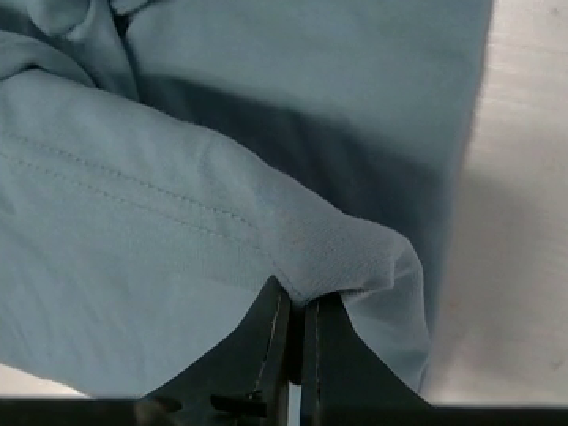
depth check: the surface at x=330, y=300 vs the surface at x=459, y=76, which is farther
the surface at x=459, y=76
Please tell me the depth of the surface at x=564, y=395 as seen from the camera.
about 20.7 centimeters
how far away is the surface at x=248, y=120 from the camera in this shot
about 21.6 centimeters
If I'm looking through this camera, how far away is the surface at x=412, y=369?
about 20.7 centimeters
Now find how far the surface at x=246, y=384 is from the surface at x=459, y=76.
about 13.0 centimeters
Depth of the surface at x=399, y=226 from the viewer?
about 20.7 centimeters
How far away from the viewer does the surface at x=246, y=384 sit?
about 8.3 centimeters
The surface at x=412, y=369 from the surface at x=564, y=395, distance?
about 5.5 centimeters
